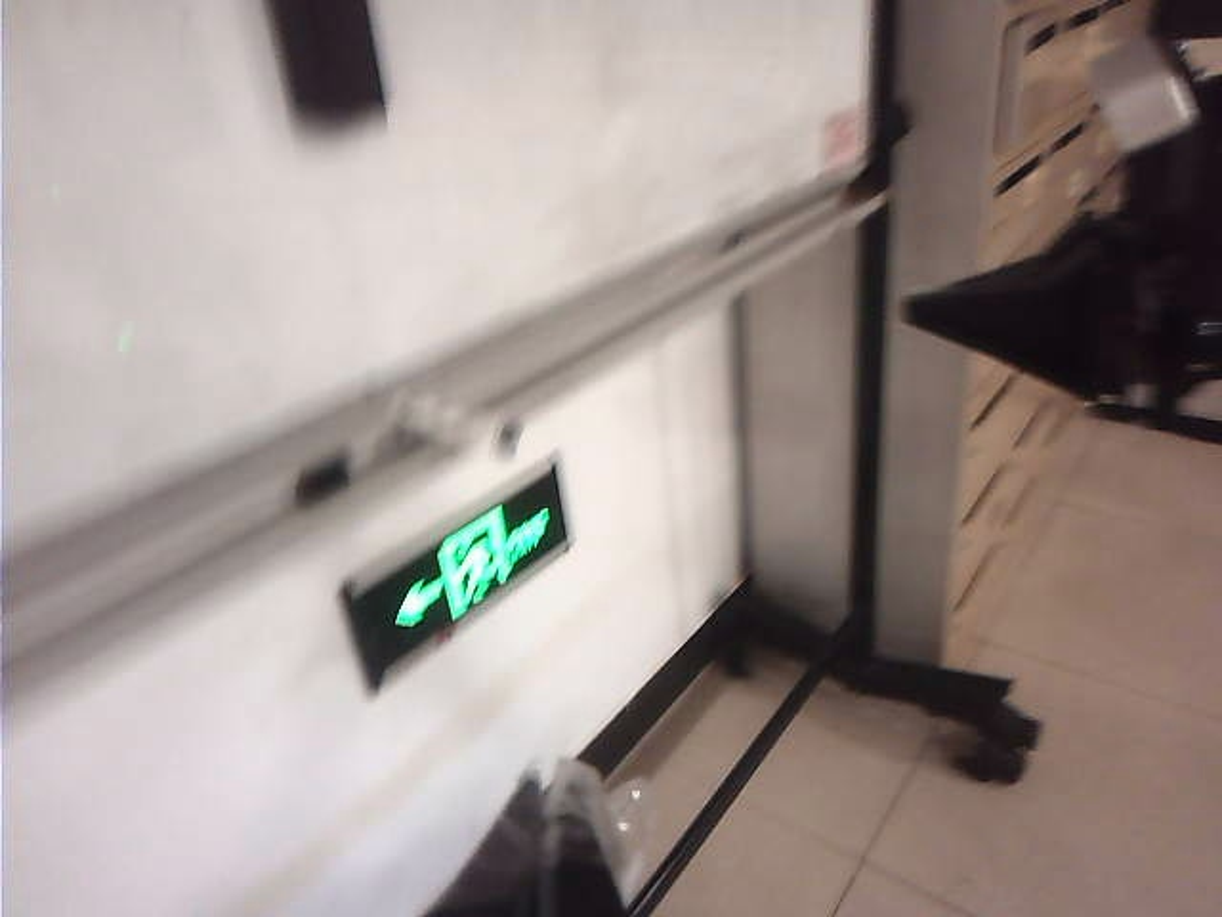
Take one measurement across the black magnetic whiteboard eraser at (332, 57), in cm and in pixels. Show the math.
True size ≈ 5.7 cm
Edge pixels: (281, 69), (376, 47)
Apparent size = √((376 − 281)² + (69 − 47)²) = 98 px
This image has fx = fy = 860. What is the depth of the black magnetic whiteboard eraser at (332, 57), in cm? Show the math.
Depth = focal length × true size / apparent size = 860 × 5.7 / 98 = 50.0 cm
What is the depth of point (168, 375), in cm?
46.7
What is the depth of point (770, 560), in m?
1.697
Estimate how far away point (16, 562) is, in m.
0.432
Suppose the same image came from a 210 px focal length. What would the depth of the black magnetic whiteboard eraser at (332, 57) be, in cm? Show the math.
Depth = focal length × true size / apparent size = 210 × 5.7 / 98 = 12.2 cm
